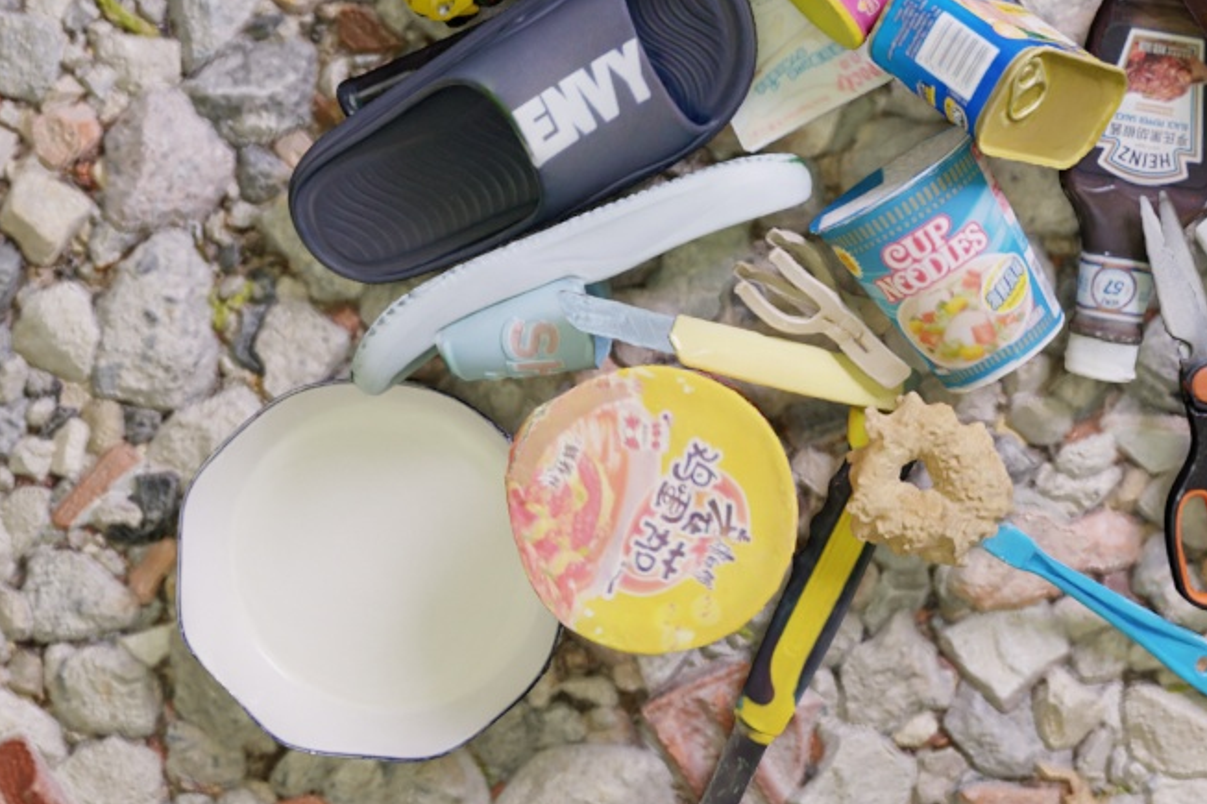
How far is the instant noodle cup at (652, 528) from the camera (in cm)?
84.7
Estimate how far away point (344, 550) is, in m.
0.869
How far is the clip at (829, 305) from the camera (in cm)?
84.6
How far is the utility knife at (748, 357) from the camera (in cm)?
83.0
